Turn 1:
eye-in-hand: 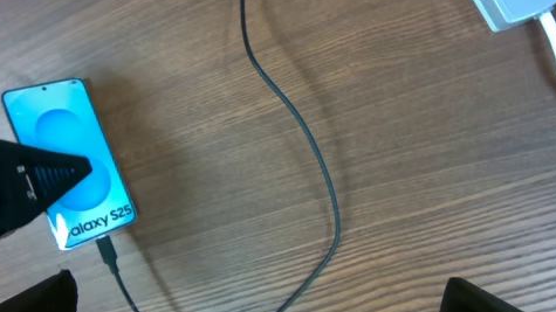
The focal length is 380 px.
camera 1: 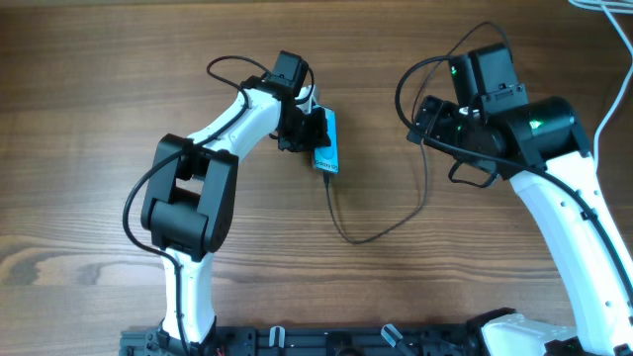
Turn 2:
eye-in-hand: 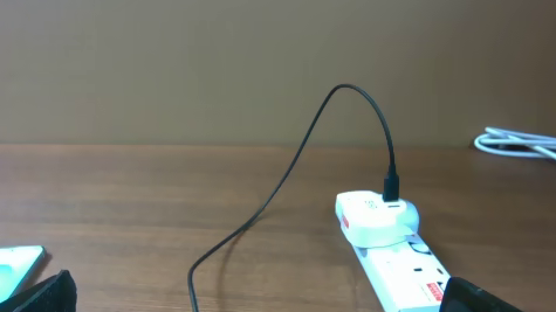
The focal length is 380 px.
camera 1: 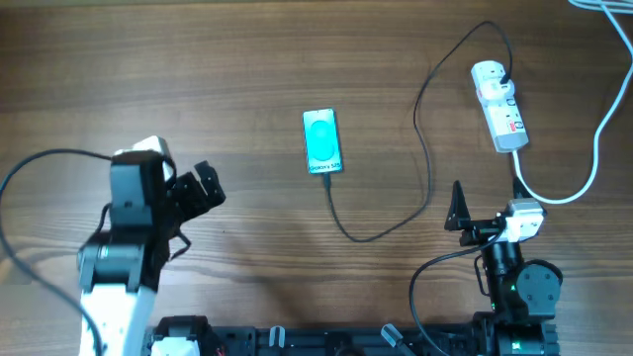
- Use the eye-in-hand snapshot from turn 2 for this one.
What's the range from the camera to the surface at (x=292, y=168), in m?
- About 0.573 m.
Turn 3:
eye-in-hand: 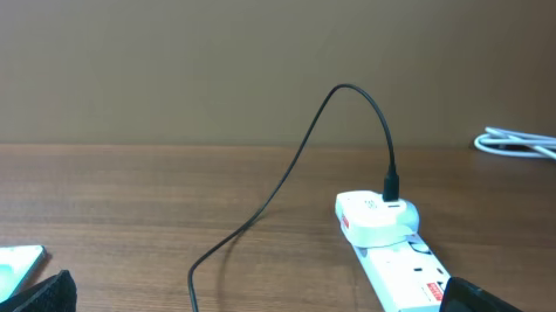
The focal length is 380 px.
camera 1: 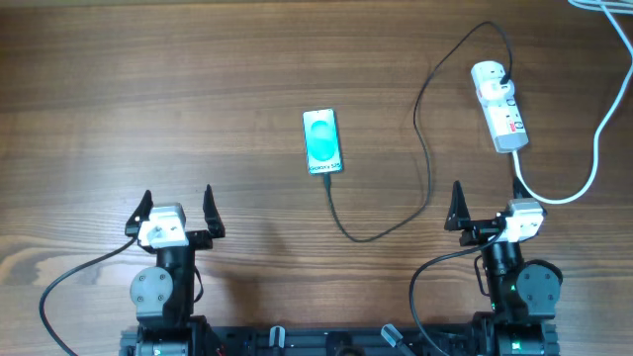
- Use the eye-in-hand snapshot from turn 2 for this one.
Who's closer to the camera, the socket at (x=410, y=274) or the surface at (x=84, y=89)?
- Going with the socket at (x=410, y=274).
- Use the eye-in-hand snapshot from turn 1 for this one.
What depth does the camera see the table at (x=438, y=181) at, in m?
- Estimated at 0.314 m.
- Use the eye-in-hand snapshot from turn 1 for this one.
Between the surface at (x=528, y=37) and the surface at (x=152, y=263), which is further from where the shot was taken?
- That's the surface at (x=152, y=263).
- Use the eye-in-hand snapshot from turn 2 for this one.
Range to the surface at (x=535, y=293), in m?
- I'd estimate 0.350 m.
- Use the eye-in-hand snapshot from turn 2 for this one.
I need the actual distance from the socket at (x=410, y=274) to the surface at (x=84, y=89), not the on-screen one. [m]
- Close to 0.565 m.
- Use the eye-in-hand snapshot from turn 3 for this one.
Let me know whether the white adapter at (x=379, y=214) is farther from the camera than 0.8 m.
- No.
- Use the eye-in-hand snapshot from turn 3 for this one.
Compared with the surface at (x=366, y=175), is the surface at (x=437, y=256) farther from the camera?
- No.
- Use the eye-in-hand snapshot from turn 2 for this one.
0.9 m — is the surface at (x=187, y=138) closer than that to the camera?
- Yes.
